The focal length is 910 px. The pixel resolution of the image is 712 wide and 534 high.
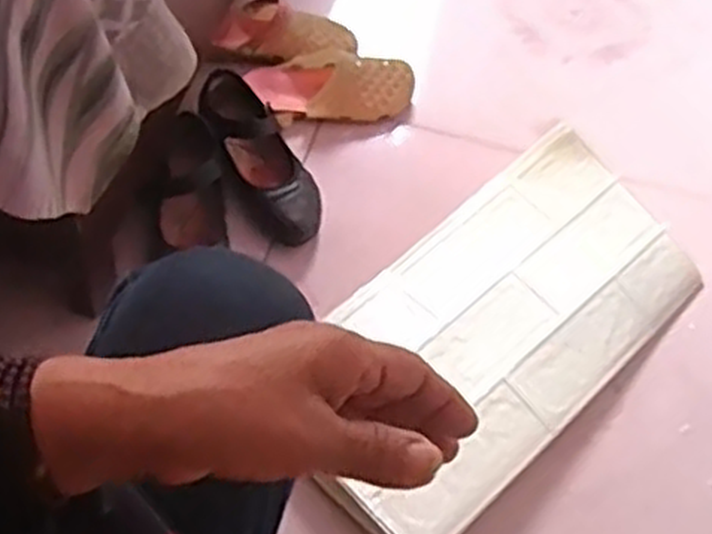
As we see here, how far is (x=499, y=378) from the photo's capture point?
959 millimetres

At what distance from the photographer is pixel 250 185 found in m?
1.04

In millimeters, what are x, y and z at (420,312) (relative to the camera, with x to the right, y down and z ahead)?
(67, 45, 988)

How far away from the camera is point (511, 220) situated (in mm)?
1057

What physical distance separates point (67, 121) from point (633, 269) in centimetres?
66.3

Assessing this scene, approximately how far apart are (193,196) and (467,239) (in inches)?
12.32

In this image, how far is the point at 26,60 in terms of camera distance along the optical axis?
2.089 ft

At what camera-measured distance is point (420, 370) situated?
395 mm

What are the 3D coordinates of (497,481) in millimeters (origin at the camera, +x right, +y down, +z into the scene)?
(132, 198, 902)

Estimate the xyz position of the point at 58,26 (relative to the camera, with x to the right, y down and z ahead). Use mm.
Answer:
(-214, -174, 633)

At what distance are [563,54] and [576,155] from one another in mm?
251

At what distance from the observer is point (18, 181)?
26.05 inches

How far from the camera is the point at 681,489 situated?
0.96 metres

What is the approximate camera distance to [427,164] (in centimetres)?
116.7

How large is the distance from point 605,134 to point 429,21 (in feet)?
0.99

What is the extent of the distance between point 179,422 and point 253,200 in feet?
2.34

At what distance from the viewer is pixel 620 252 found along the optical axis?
1.06 m
